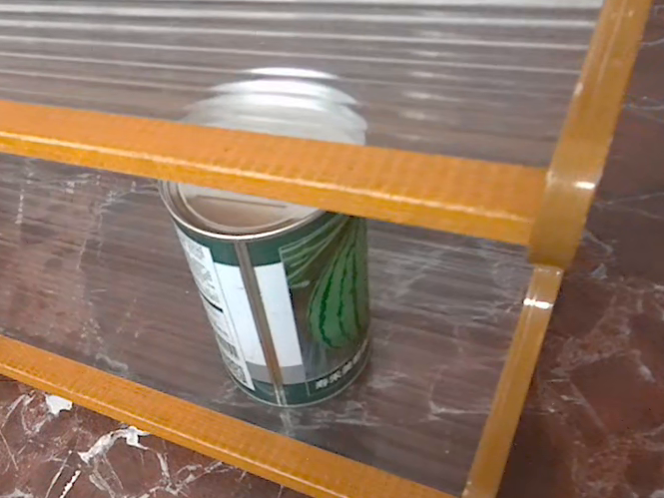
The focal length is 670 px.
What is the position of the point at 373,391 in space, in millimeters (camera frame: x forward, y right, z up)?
(349, 18, -66)

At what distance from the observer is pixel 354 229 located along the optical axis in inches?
10.38

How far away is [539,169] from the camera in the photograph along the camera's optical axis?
0.23m

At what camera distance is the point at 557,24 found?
0.26m

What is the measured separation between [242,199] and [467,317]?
6.31 inches

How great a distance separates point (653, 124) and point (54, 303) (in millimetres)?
339

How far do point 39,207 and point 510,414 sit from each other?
1.052 feet

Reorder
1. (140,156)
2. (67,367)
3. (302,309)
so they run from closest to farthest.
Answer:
(140,156)
(302,309)
(67,367)

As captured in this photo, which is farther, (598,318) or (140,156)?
(598,318)

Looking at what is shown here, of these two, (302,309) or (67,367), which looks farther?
(67,367)

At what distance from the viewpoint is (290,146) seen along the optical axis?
0.23 meters

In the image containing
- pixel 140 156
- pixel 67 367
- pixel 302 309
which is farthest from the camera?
pixel 67 367

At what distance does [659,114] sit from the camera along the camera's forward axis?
0.44 metres

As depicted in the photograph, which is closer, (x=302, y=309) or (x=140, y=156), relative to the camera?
(x=140, y=156)

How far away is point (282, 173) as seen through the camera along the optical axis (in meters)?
0.22

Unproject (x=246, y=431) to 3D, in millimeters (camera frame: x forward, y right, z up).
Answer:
(317, -40, -81)

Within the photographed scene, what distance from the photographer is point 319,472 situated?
30.1 centimetres

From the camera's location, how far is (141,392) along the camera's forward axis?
0.33 m

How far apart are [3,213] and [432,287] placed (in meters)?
0.29

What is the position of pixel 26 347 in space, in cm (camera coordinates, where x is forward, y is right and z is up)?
(35.4, -17.2, -5.0)

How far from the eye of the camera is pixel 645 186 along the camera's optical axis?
0.41 metres

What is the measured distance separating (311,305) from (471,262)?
140mm

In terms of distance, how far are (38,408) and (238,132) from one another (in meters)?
0.22
